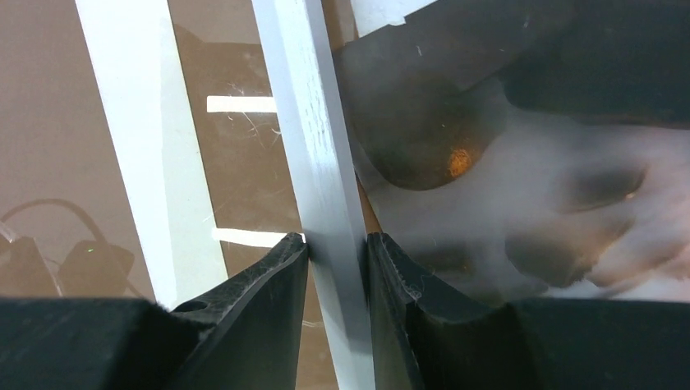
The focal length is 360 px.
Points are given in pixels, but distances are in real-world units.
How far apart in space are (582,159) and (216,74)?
0.594 feet

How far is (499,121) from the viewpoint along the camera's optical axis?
16.5 centimetres

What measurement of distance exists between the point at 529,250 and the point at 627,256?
0.150 ft

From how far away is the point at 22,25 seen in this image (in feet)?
0.610

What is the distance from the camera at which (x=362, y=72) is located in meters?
0.169

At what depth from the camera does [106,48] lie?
182 millimetres

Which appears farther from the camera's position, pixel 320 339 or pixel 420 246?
pixel 320 339

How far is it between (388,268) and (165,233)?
0.512 ft

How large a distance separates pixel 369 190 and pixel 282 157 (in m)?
0.047

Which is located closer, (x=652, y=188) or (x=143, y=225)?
(x=652, y=188)

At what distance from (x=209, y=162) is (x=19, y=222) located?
0.135 meters

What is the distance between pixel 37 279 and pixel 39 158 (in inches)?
3.20

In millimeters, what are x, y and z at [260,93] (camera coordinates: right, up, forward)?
(-42, 51, 178)

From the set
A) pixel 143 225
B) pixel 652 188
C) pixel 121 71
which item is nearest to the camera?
pixel 652 188

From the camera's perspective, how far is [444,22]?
158mm

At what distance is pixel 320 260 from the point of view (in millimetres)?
133

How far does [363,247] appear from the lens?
5.24 inches

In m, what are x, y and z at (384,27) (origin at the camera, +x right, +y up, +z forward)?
(0.018, 0.077, 0.163)

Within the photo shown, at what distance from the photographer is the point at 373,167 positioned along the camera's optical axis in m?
0.178

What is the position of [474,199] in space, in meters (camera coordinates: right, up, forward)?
(0.064, -0.002, 0.176)

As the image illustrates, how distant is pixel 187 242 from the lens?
203mm

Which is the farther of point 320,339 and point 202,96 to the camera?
point 320,339

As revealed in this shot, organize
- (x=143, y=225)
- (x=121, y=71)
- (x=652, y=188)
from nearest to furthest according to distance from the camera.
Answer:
1. (x=652, y=188)
2. (x=121, y=71)
3. (x=143, y=225)
